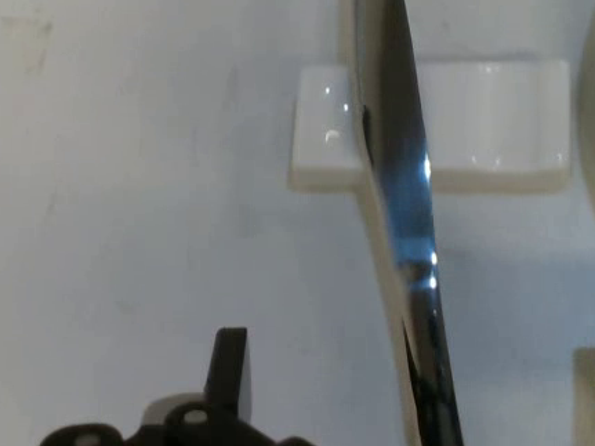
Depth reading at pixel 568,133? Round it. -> ~9 inches
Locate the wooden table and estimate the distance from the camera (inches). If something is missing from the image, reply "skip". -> skip
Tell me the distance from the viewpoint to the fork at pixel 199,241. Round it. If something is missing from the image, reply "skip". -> skip
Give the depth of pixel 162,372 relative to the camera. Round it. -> ~10 inches
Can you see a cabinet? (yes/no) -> No
